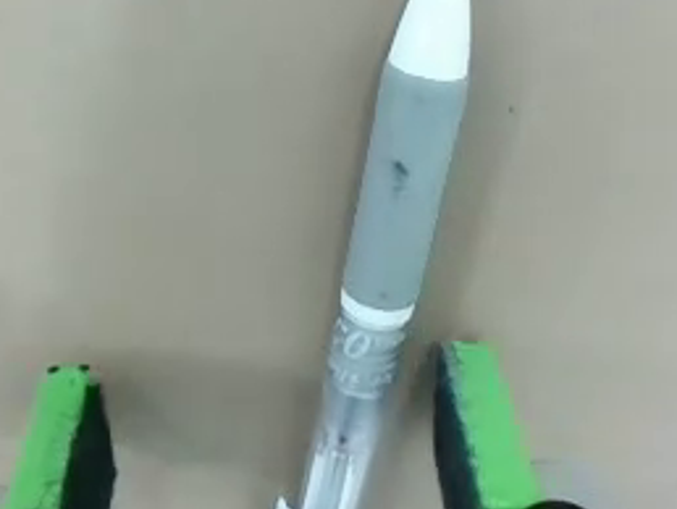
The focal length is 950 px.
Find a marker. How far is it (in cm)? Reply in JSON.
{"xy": [423, 82], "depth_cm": 11.9}
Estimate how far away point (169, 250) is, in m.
0.142
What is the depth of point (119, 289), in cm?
14.5
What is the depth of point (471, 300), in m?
0.144
